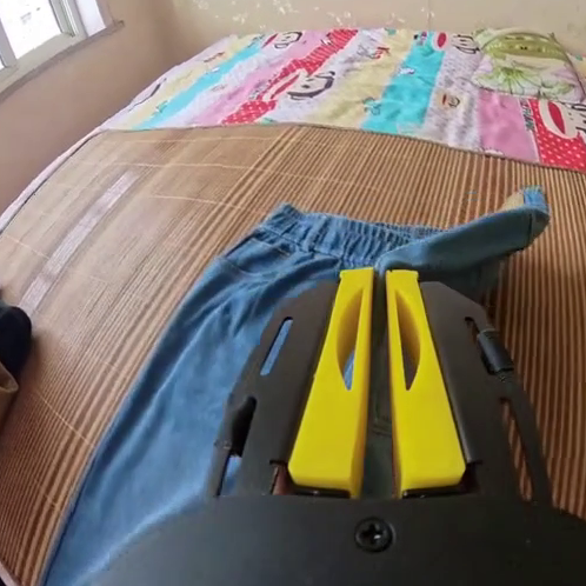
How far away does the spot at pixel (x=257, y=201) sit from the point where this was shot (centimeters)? The distance from the camera to the spot at pixel (x=257, y=201) is 49.2 cm.
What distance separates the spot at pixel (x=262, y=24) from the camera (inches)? The estimated depth of the spot at pixel (x=262, y=24) from the camera is 43.6 in.
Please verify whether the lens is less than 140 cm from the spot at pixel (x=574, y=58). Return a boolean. True
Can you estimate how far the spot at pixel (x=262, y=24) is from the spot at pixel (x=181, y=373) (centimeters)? The straight-line distance between the spot at pixel (x=181, y=373) and the spot at pixel (x=262, y=24) is 140.1 cm.
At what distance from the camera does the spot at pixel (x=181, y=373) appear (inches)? Looking through the camera, the spot at pixel (x=181, y=373) is about 13.8 in away.
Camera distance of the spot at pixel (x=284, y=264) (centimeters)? The camera sees the spot at pixel (x=284, y=264) at a depth of 39.0 cm.
